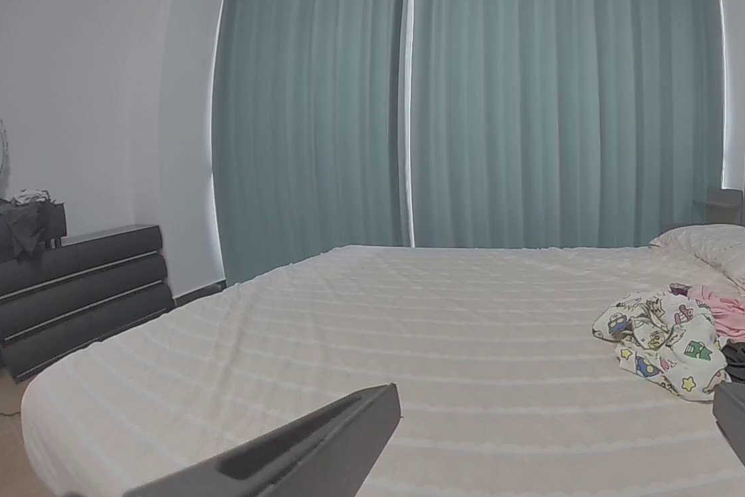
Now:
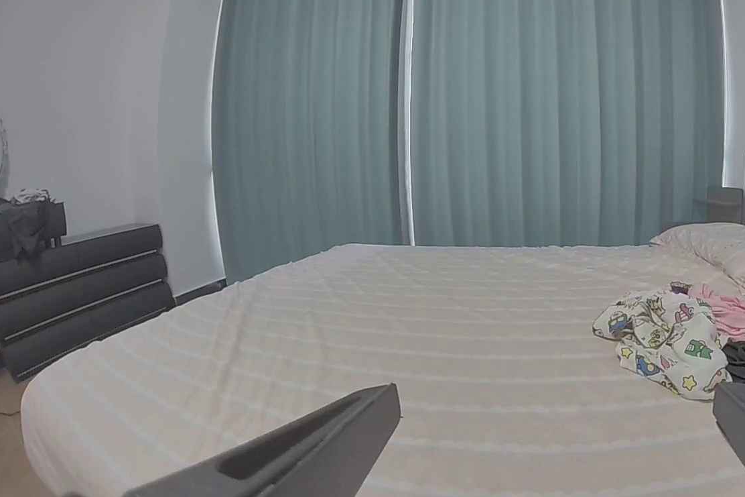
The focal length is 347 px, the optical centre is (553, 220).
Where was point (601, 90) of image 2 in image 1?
[601, 93]
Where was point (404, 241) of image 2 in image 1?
[405, 242]
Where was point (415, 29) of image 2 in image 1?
[416, 32]
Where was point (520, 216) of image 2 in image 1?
[521, 217]
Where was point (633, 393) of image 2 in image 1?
[633, 394]
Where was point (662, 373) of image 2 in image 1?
[661, 375]
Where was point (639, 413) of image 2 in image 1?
[639, 414]
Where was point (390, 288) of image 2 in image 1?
[391, 289]
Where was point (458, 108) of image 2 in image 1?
[458, 111]
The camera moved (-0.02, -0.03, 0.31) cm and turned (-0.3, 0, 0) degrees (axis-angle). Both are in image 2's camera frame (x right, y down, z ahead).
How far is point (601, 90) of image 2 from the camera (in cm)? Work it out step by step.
Match in image 1: (601, 93)
Lens distortion: small
Corrected for the turn = (601, 93) rotated by (0.3, 0, 0) degrees = (601, 91)
Shift in y = 91 - 90 = 1 px, too small to triangulate
Estimated depth ≈ 180.6 cm
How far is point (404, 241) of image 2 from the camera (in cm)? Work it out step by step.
Match in image 1: (405, 242)
Lens distortion: too large to triangulate
Estimated depth ≈ 188.8 cm
